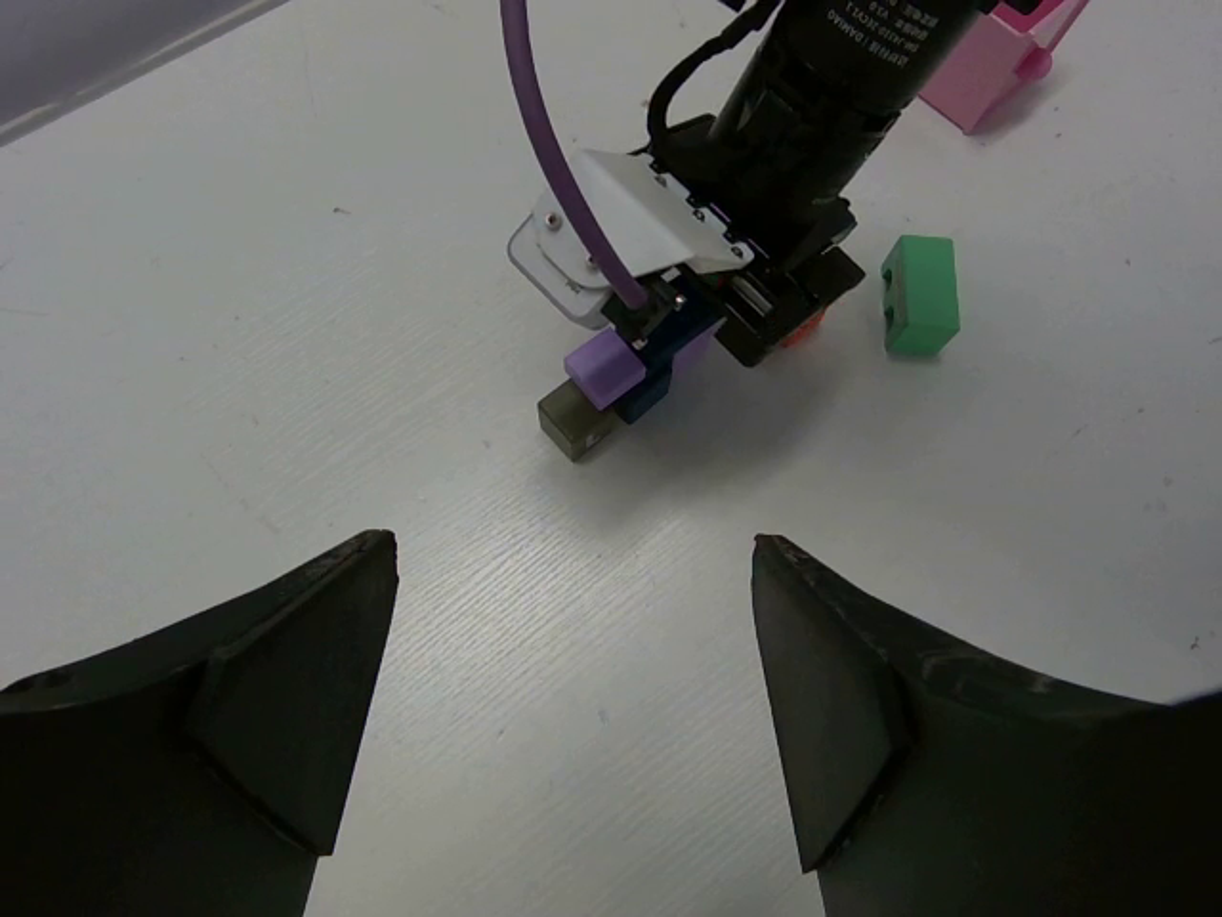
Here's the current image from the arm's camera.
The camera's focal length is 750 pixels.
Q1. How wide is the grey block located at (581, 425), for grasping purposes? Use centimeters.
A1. ~3.6 cm

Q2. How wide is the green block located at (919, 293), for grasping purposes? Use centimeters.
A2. ~3.9 cm

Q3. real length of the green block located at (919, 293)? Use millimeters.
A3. ~69 mm

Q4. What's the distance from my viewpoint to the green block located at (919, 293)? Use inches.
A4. ~16.0 in

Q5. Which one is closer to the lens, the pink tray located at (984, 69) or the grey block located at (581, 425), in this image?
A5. the grey block

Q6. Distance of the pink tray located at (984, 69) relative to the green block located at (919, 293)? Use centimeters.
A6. ~15.8 cm

